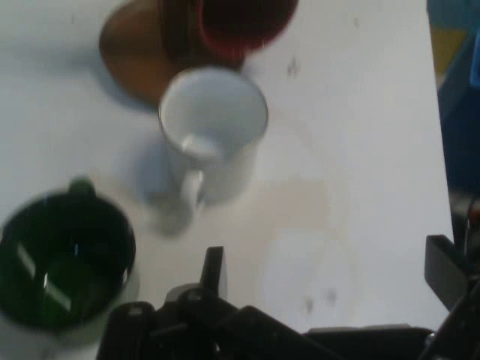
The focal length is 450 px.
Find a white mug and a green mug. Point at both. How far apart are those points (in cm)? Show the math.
White mug: pixel (212, 112), depth: about 39.3 cm
Green mug: pixel (67, 245), depth: about 35.3 cm
Difference in the image plane: about 15.5 cm
Depth difference = 39.3 - 35.3 = 4.0 cm
Total distance = sqrt(difference in the image plane^2 + depth difference^2) = sqrt(15.5^2 + 4.0^2) = 16.0 cm
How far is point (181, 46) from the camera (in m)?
0.447
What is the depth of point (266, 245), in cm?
38.3
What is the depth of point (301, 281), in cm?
37.0
